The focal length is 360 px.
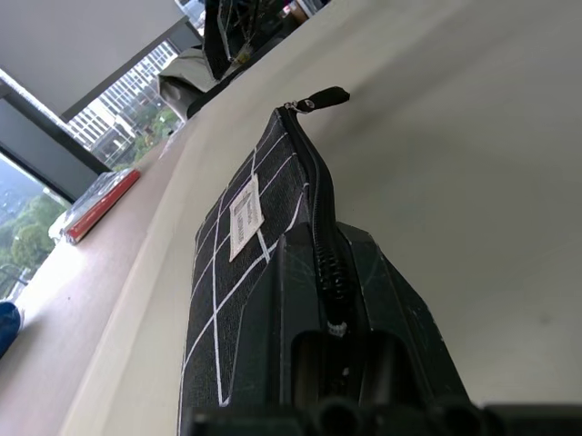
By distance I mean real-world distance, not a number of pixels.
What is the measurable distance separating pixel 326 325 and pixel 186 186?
14.40 inches

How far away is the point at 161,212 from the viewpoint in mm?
404

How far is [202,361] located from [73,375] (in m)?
0.193

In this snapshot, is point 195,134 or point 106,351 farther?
point 195,134

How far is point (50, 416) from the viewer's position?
25.1 cm

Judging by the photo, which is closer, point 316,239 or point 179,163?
point 316,239

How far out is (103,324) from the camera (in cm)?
30.0

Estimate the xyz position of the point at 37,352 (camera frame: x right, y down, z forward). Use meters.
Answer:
(-0.253, 0.135, 0.360)

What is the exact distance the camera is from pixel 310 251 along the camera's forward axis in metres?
0.079

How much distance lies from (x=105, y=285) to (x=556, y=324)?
0.371m

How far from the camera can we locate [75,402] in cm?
24.2

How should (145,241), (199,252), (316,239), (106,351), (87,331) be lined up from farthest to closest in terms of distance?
(145,241)
(87,331)
(106,351)
(199,252)
(316,239)

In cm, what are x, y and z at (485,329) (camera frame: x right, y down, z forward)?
(6.0, 3.4, 10.9)

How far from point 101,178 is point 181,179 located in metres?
0.375

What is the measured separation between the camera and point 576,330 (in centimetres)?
9.4

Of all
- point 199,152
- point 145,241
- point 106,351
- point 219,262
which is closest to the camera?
point 219,262

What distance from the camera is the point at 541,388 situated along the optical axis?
9.1 cm

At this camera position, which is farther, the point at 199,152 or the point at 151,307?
the point at 199,152

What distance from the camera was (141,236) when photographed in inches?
15.47

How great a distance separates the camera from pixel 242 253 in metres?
0.159

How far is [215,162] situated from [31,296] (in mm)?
405

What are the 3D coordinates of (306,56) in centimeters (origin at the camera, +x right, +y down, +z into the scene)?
(1.9, -19.0, 41.9)
